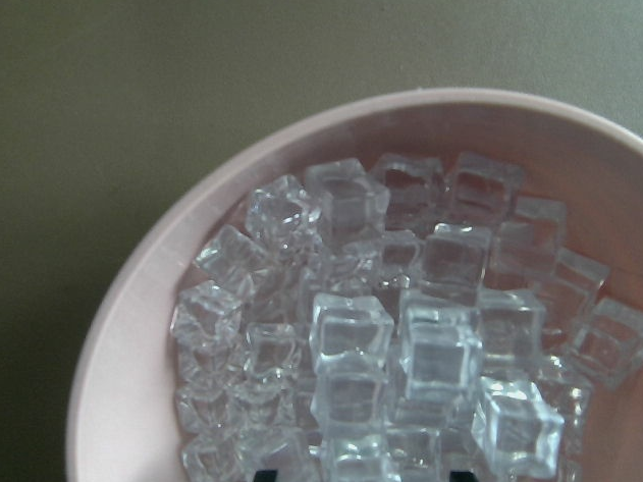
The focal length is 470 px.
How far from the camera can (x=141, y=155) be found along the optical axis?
204 mm

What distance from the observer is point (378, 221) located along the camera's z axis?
0.540 feet

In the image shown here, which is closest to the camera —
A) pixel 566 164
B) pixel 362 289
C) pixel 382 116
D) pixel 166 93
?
pixel 382 116

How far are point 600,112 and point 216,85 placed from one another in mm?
174

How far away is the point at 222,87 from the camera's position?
0.660 ft

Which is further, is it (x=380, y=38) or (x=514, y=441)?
(x=380, y=38)

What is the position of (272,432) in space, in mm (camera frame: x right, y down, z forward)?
(-18, 72, 176)

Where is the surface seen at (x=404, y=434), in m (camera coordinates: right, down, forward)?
(0.030, 0.071, 0.172)

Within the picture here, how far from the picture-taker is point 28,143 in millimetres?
199

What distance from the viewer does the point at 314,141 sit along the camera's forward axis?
126mm

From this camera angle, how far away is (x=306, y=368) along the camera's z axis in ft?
0.552

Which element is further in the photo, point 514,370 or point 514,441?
point 514,370

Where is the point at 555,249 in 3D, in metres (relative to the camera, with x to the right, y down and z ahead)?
(0.086, 0.003, 0.173)

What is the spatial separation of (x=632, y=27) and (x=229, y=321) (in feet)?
0.712

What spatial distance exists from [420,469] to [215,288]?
0.101 m

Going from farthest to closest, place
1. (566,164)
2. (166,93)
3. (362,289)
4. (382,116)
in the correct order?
(166,93)
(362,289)
(566,164)
(382,116)

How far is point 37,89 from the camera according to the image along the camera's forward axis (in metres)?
0.195

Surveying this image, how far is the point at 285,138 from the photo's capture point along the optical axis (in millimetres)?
110

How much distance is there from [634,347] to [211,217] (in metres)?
0.156

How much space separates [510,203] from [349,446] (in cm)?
10.6

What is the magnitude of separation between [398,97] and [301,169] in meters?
0.052

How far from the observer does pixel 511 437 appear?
14.8cm

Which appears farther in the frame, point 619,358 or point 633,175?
point 619,358
